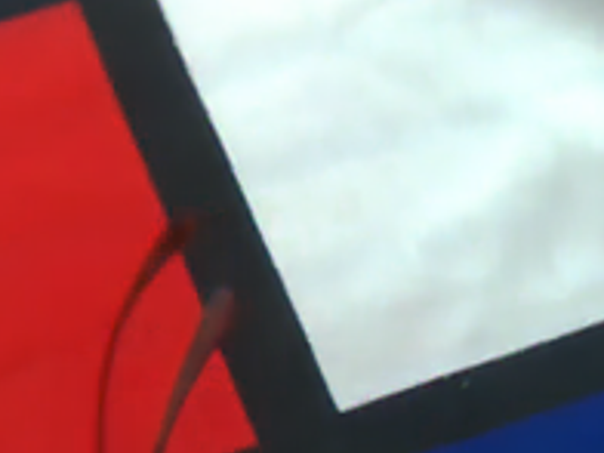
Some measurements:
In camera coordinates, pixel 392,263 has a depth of 45 cm.
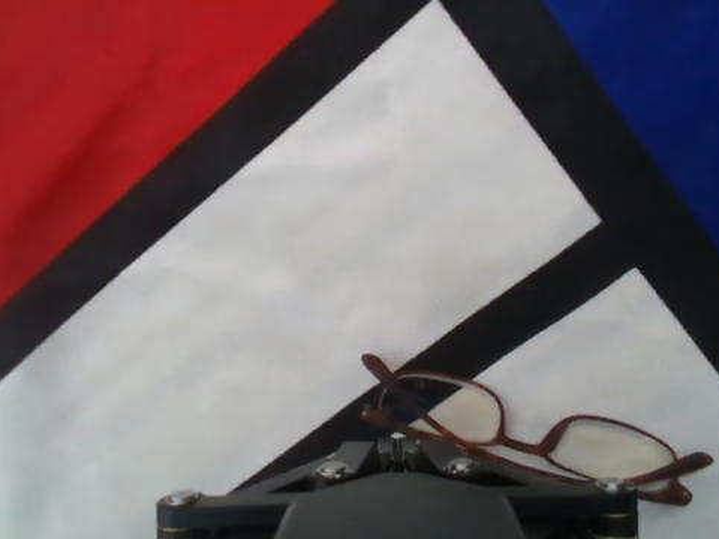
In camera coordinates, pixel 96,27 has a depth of 24 cm.
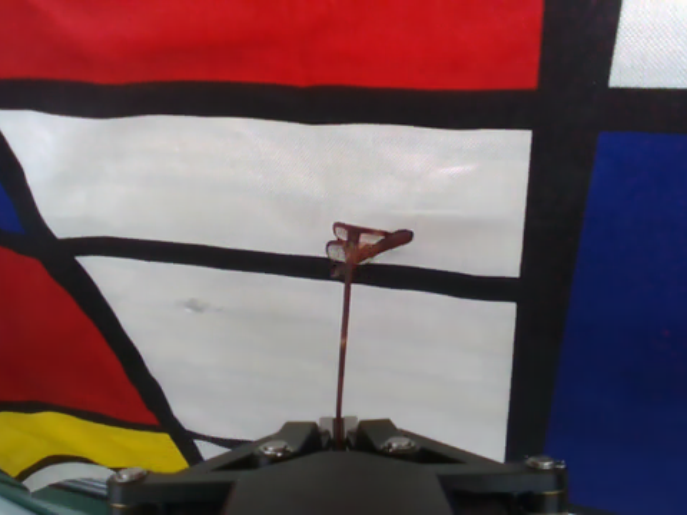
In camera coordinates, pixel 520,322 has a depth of 37 cm.
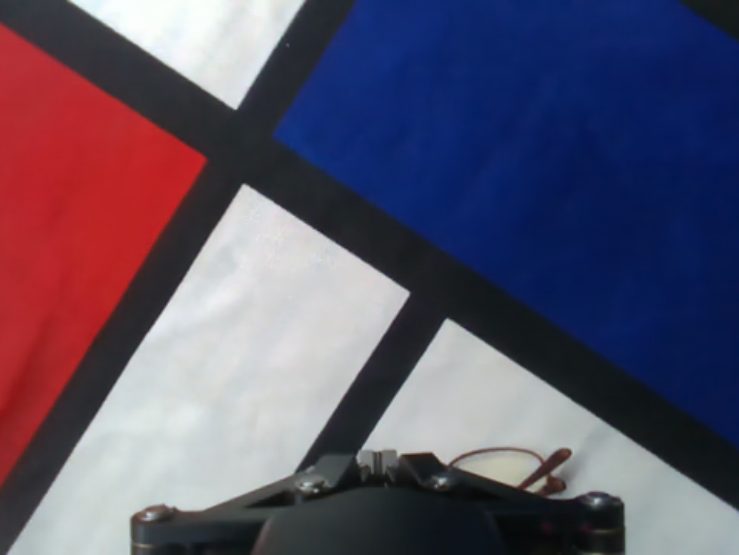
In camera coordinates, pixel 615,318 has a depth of 33 cm.
